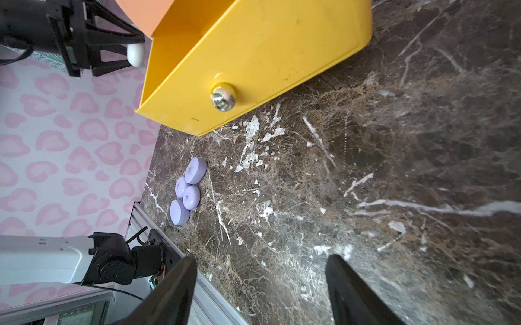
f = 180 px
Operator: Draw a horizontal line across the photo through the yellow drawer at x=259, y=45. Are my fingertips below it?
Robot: Yes.
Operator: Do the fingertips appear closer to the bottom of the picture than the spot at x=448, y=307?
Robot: No.
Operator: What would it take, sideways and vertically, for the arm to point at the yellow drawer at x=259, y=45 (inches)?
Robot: Correction is 0.0 inches to the left and 3.9 inches up.
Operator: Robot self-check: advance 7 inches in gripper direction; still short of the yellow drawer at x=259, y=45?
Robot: No
